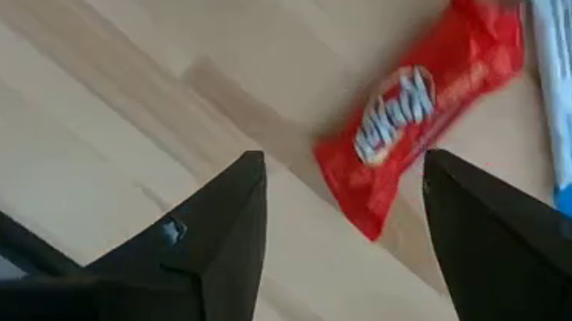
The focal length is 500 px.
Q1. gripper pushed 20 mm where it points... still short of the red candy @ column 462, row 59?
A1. Yes.

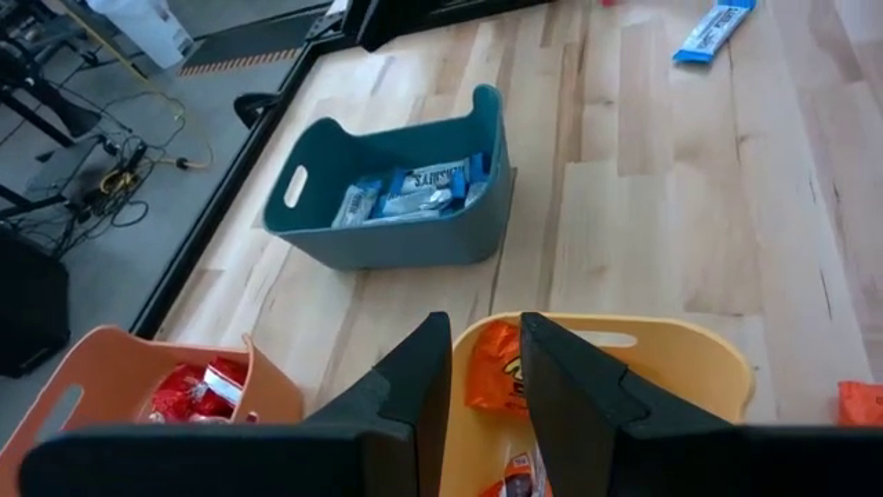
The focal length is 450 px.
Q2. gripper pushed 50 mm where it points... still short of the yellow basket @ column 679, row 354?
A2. Yes.

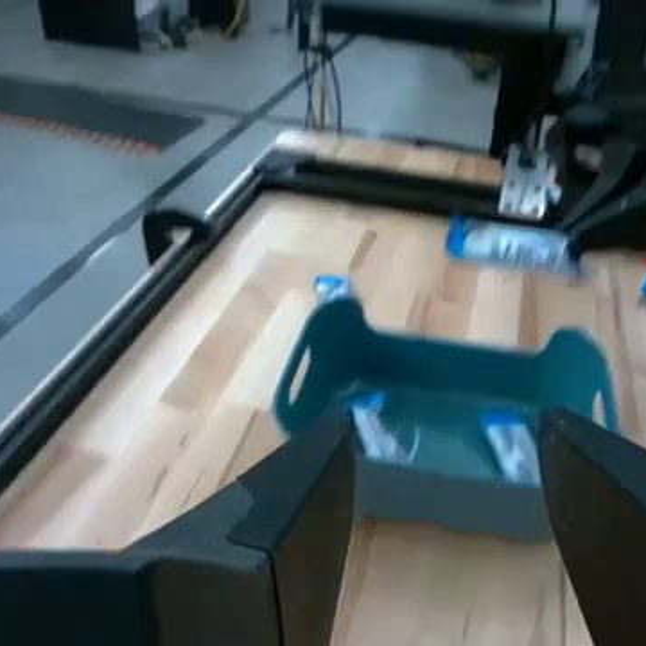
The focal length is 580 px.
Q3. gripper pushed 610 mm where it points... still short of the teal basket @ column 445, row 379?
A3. No.

